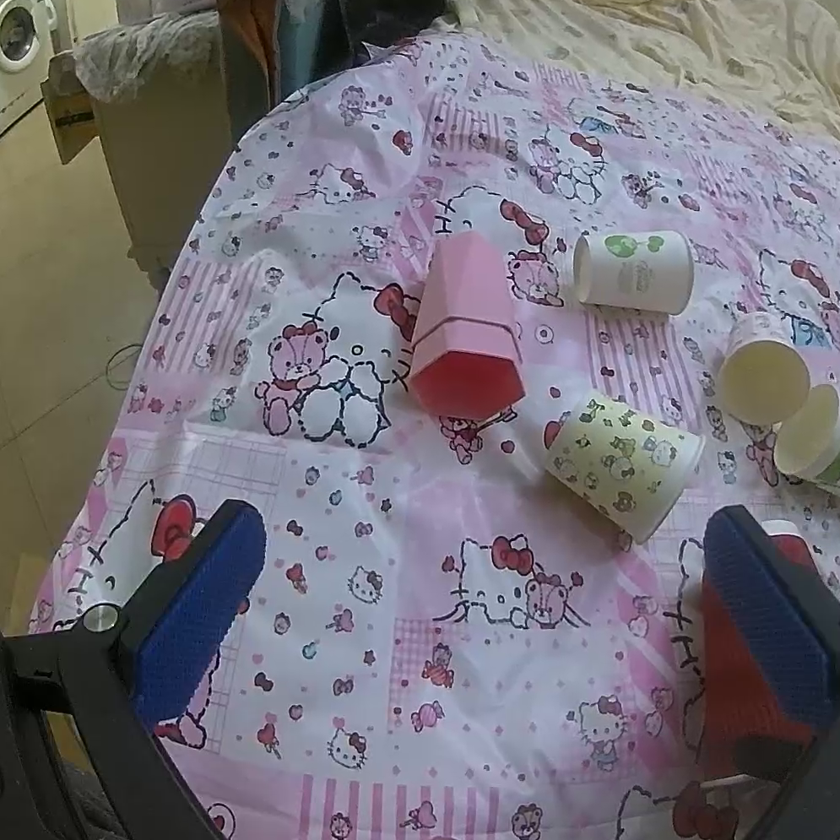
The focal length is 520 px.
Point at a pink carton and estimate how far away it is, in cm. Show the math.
Pixel: (463, 375)
Opposite edges: (416, 332), (515, 321)
Size in pixels = sqrt((515 - 416)^2 + (332 - 321)^2) = 100 px
Physical size: about 5.8 cm
Depth = focal length * physical size / size in pixels = 520 * 5.8 / 100 = 30.2 cm
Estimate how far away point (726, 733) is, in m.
0.182
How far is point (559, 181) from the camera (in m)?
0.520
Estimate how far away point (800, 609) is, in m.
0.068
